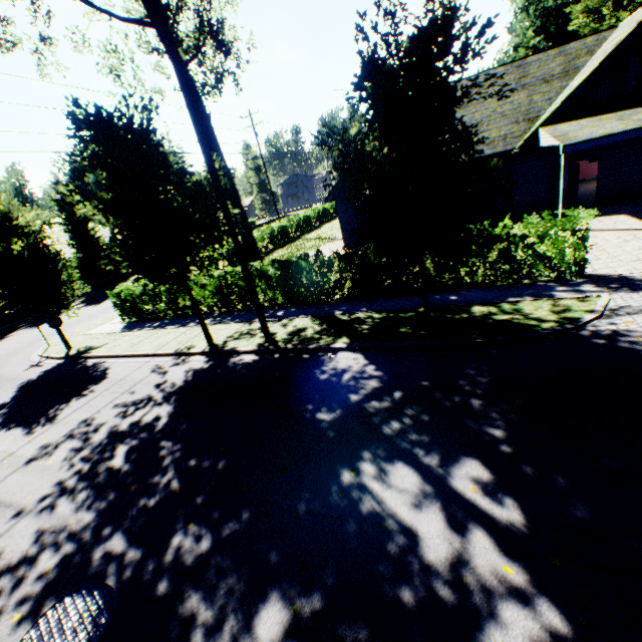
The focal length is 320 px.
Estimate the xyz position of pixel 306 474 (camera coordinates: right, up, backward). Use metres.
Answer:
(-0.22, -2.36, -4.93)

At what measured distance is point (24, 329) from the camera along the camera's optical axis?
71.0 feet

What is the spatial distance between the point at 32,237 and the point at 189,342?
25.0 ft

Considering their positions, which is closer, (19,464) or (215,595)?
(215,595)

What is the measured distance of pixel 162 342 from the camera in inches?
473

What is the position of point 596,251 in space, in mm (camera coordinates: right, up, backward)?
(8940, 2264, -10422)

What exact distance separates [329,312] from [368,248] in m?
2.45

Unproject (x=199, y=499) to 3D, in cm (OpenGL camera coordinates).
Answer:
(-189, -277, -499)

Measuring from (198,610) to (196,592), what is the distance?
21 centimetres

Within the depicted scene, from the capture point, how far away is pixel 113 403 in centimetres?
862

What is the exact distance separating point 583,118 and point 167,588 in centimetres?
2060

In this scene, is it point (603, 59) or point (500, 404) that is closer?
point (500, 404)

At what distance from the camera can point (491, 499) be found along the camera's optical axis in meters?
3.94

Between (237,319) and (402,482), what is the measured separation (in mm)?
9405

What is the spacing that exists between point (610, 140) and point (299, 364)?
44.9 feet

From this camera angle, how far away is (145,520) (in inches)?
191

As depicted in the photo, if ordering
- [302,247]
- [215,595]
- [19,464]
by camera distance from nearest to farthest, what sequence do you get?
[215,595], [19,464], [302,247]

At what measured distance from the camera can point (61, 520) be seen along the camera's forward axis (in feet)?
17.3

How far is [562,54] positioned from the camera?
1711 cm

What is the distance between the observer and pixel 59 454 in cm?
701

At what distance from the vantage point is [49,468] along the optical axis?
662 centimetres

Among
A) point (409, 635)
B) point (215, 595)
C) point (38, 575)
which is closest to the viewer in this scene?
point (409, 635)

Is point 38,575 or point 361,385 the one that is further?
point 361,385
